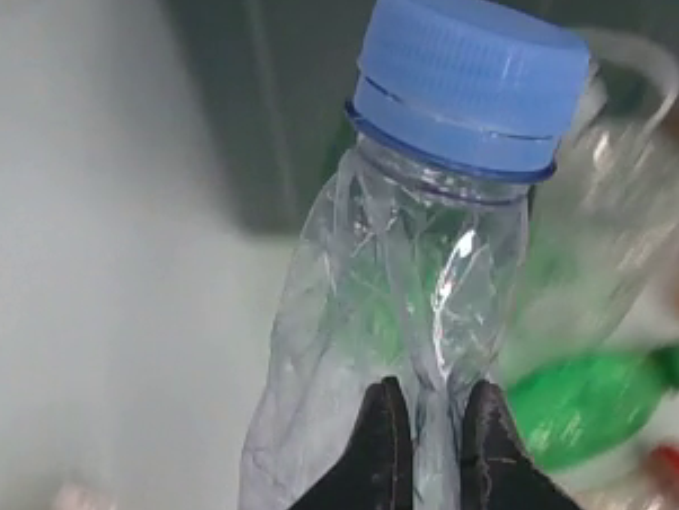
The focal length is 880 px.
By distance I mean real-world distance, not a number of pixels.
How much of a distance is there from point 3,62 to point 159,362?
22.0 cm

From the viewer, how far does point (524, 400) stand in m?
0.48

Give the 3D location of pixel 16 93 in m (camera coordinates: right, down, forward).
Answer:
(-0.198, -0.099, 0.580)

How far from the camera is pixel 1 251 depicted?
0.54 m

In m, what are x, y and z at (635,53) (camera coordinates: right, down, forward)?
(0.114, -0.078, 0.333)

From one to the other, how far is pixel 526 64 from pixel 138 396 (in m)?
0.43

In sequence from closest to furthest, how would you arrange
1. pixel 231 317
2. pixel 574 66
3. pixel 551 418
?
pixel 574 66, pixel 551 418, pixel 231 317

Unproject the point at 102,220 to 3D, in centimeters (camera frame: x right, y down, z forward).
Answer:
(-14.0, -2.0, 55.3)

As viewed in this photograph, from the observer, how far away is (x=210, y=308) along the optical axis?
1.761ft

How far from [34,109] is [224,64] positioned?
11.25 inches

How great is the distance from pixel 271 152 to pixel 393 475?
320 millimetres

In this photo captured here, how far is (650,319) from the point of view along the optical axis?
544 mm

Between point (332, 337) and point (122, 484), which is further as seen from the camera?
point (122, 484)

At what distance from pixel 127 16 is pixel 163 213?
0.459 feet

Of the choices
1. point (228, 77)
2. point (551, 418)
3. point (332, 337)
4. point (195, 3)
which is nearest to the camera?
point (332, 337)

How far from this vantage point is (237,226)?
1.819 feet

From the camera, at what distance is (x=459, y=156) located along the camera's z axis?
0.13 m

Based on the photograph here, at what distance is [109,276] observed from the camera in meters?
0.54

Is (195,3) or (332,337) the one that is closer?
(332,337)

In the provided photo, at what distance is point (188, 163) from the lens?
56.8 cm

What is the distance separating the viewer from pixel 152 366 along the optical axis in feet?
1.72
